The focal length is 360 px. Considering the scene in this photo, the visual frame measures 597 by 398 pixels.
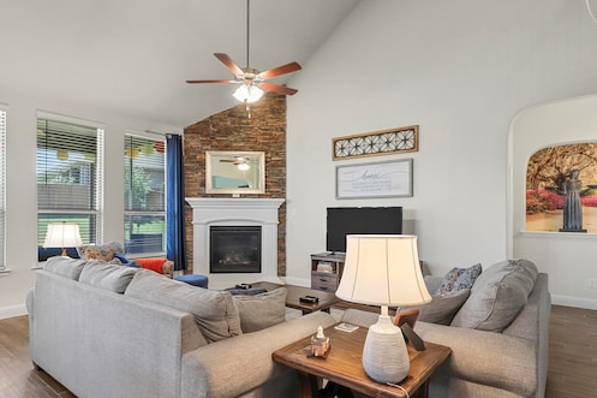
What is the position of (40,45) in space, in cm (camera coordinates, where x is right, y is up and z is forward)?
(-279, 166, 380)

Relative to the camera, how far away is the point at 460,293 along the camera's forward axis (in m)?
2.21

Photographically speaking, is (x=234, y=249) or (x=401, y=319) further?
(x=234, y=249)

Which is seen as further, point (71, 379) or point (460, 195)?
point (460, 195)

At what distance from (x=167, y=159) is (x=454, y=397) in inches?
209

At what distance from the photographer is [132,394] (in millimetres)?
1800

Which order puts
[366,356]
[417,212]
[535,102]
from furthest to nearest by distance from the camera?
[417,212] > [535,102] > [366,356]

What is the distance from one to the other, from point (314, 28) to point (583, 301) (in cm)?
523

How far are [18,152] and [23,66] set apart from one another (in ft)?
3.36

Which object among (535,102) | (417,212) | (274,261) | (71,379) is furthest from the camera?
(274,261)

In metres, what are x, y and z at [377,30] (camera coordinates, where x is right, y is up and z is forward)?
(1.14, 2.45, 5.45)

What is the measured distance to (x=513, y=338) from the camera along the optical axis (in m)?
1.84

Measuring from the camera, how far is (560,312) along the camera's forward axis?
4.69 metres

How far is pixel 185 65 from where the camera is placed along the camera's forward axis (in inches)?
195

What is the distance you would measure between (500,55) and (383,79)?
1.45m

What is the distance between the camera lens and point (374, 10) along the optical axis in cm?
549

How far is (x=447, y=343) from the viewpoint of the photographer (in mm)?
1869

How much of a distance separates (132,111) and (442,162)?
4501 mm

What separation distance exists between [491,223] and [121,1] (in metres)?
4.81

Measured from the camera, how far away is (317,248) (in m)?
5.91

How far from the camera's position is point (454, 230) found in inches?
186

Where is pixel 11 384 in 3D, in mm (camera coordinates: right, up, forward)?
(-2085, -1343, 2466)
